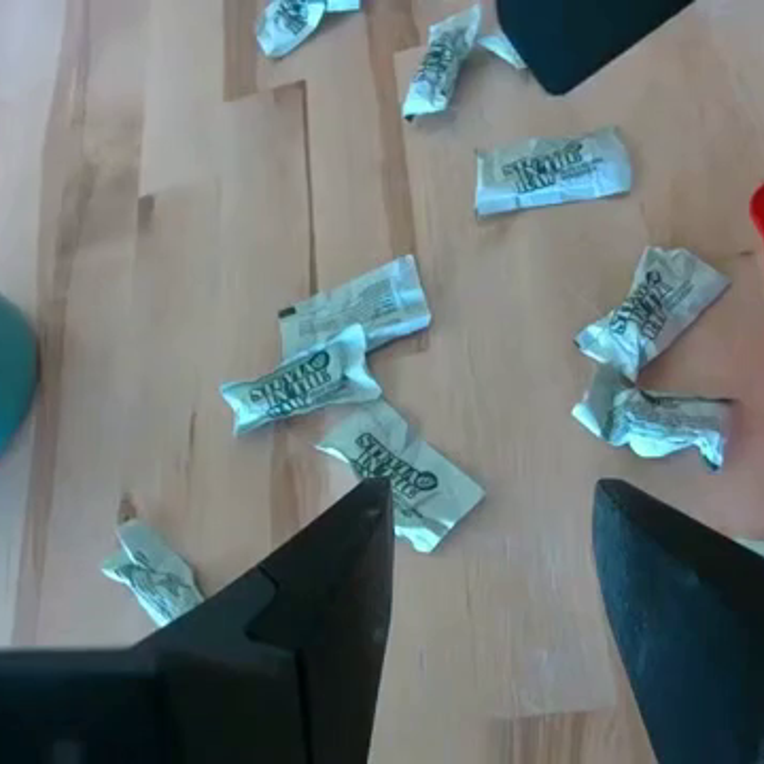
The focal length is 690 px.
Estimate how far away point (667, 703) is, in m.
0.08
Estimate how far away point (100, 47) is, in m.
0.37
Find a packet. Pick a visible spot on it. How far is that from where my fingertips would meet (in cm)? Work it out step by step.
Where the fingertips would meet: pixel (496, 508), depth ≈ 11.0 cm
Packet: pixel (372, 442), depth ≈ 24.8 cm
Forward = object depth − fingertip depth = 24.8 − 11.0 = 13.8 cm
Right of the fingertips ≈ -3.2 cm
Down from the fingertips ≈ 0.0 cm
Straight-line distance = √(forward² + right² + down²) = √(13.8² + (-3.2)² + 0.0²) = 14.2 cm
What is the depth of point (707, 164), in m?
0.26
